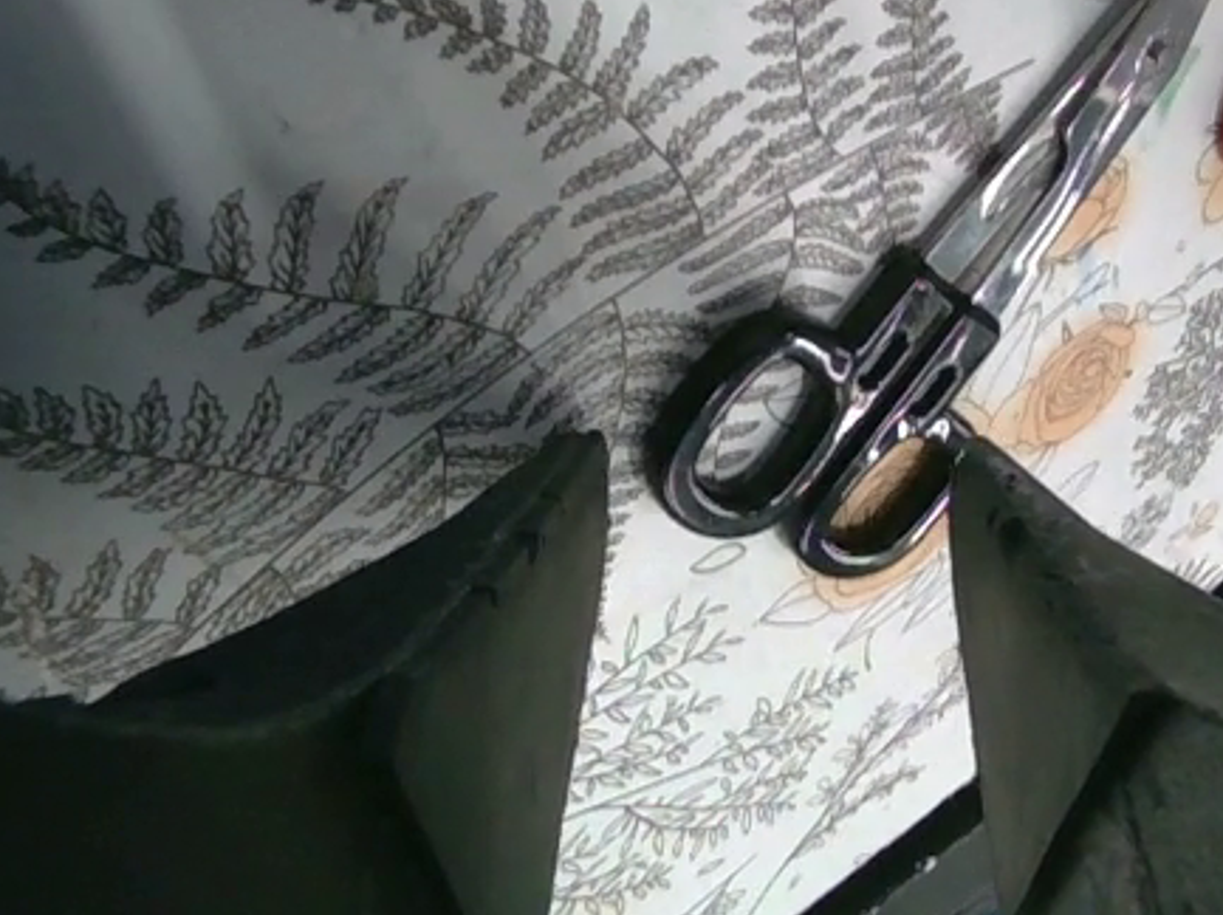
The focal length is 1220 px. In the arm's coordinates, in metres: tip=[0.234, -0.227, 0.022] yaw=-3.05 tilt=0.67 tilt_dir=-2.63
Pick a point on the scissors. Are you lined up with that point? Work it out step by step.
Scissors: at (891, 360)
Where the gripper would land if lowered straight down: (713, 402)
Gap right in the picture ≈ 0.030 m
Gap up in the picture ≈ -0.006 m (measured parallel to the ground, though from here the point appears above the landing spot)
Picture right, in the arm's axes = (cos(yaw), sin(yaw)) = (cos(-3.05), sin(-3.05)) = (-0.996, -0.091)
Picture up, in the arm's axes = (-sin(yaw), cos(yaw)) = (0.091, -0.996)
Move = gap right × picture right + gap up × picture up = 0.030 × (-0.996, -0.091) + (-0.006) × (0.091, -0.996) = (-0.030, 0.003) m
Goal = tip + move = (0.234, -0.227) + (-0.030, 0.003) = (0.204, -0.224) m
Length of the move = √((-0.030)² + 0.003²) = 0.030 m
Lined up (within 0.02 m)? 0.030 ≥ 0.02, so no
